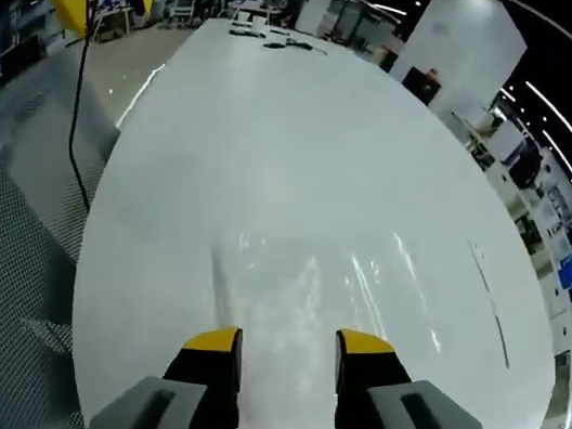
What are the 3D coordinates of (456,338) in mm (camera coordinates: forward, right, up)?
(208, 227, -163)

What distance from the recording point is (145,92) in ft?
1.01

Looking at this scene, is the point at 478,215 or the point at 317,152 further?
the point at 478,215

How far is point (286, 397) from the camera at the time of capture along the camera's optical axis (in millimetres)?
136

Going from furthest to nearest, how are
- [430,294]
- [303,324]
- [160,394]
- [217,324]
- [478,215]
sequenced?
[478,215] > [430,294] > [303,324] > [217,324] > [160,394]

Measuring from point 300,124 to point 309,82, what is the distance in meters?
0.24

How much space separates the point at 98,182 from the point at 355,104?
57.3cm

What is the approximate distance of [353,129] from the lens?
42.3 centimetres

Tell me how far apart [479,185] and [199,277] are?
85.7 centimetres

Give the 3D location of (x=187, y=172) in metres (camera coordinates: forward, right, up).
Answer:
(0.235, -0.108, 0.047)

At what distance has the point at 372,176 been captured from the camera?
1.122 ft

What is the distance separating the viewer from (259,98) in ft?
1.27

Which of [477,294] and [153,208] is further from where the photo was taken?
[477,294]

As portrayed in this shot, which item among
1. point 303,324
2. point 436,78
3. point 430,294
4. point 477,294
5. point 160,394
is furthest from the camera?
point 436,78

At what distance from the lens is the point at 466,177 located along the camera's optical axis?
0.56 meters

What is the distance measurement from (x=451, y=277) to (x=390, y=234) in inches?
5.12

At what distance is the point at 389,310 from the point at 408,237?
0.394 ft

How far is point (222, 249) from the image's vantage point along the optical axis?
19.7 centimetres

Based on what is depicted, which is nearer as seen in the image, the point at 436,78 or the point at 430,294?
the point at 430,294

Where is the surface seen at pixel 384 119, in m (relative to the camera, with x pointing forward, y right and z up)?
(0.536, 0.260, 0.255)

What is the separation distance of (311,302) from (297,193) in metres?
0.13

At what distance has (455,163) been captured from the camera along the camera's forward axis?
584 mm

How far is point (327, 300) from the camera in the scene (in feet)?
0.65
